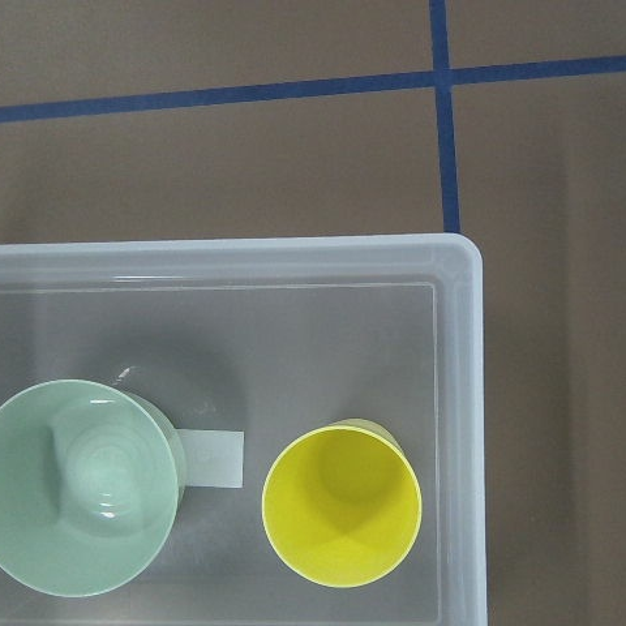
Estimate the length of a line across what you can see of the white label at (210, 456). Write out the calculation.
Real size ~ 3.5 cm
Opposite edges: (210, 431), (210, 487)
Size in the image = 487 - 431 = 56 px
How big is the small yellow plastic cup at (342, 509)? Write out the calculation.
Real size ~ 8.1 cm
Opposite edges: (305, 435), (378, 579)
Size in the image = sqrt((378 - 305)**2 + (579 - 435)**2) = 161 px
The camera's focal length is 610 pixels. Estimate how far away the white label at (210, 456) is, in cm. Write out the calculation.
Distance from the camera = focal length * real size / size in the image = 610 * 3.5 / 56 = 38.1 cm
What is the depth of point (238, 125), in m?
0.377
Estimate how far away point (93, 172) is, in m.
0.380
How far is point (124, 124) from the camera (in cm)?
37.9
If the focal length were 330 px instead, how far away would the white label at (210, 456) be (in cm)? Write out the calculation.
Distance from the camera = focal length * real size / size in the image = 330 * 3.5 / 56 = 20.6 cm
